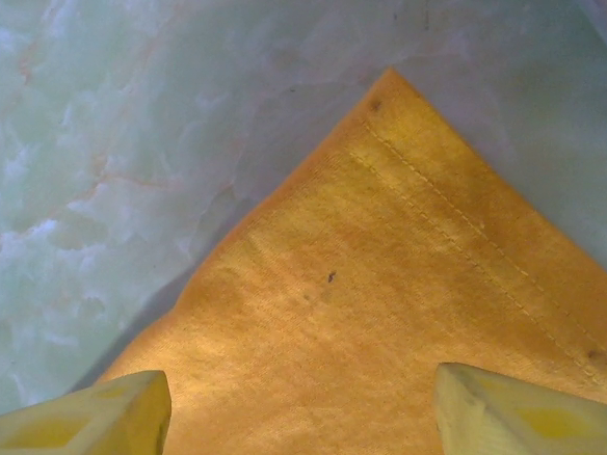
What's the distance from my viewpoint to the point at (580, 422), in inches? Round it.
3 in.
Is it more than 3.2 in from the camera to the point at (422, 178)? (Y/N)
Y.
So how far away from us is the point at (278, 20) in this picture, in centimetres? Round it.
12 cm.
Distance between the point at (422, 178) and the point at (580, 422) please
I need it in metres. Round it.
0.07 m.
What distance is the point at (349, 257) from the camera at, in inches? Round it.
5 in.
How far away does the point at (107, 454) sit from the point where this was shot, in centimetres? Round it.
6 cm.
